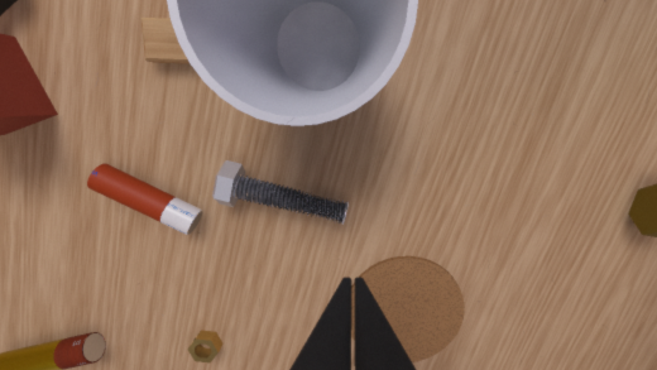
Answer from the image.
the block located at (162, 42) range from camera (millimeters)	204
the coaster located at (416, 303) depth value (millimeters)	241
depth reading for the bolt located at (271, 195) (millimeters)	214
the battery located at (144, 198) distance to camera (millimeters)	220
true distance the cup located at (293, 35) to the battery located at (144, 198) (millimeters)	133
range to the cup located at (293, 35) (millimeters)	206
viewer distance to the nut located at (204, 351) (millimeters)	259
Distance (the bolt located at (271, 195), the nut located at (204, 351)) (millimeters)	138
